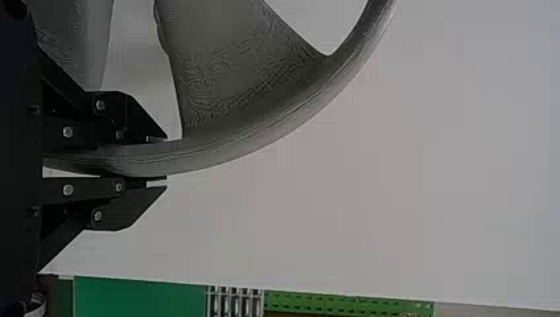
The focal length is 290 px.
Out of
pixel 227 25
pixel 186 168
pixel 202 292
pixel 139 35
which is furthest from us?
pixel 202 292

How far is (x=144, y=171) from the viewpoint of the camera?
0.121 metres

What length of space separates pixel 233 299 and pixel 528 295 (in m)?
0.964

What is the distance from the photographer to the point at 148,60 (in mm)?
342

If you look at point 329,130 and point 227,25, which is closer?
point 227,25

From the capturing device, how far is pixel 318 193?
352 millimetres

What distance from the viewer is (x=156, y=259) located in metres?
0.363

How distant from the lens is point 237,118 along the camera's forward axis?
134 mm

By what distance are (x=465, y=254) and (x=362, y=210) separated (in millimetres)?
142

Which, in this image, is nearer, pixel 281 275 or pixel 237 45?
pixel 237 45

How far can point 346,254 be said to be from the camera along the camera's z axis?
0.358 m

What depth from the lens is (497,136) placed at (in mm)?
342

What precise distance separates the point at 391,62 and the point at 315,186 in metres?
0.174

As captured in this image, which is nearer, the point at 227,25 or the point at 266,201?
the point at 227,25

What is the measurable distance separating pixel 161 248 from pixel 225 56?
298mm

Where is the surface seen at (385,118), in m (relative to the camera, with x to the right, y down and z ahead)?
(0.125, -0.052, 0.343)

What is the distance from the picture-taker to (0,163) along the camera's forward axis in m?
0.067

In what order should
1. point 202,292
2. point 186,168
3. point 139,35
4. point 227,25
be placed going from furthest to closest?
point 202,292 > point 139,35 > point 227,25 > point 186,168

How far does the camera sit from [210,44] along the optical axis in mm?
146

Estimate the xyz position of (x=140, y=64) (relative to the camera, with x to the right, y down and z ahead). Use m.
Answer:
(-0.170, -0.117, 0.342)

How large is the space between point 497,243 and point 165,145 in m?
0.409

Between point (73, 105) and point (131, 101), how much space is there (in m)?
0.024

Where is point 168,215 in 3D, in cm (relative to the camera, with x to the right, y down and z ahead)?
(-14.2, 6.9, 35.8)
